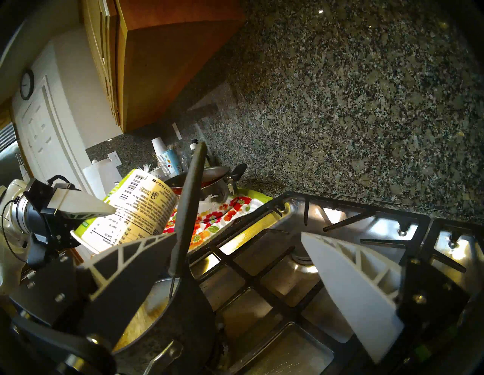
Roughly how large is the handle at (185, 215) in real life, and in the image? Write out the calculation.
True span: about 12.3 cm
Edge pixels: (175, 277), (199, 143)
Apparent span = sqrt((199 - 175)^2 + (277 - 143)^2) = 136 px
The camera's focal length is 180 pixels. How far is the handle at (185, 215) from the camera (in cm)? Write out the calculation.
Depth = focal length * true span / apparent span = 180 * 12.3 / 136 = 16.3 cm
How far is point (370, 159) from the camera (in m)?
0.328
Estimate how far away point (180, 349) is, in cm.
13.1
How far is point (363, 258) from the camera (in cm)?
6.9
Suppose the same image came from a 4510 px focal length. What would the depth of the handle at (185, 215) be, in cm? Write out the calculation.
Depth = focal length * true span / apparent span = 4510 * 12.3 / 136 = 407.9 cm
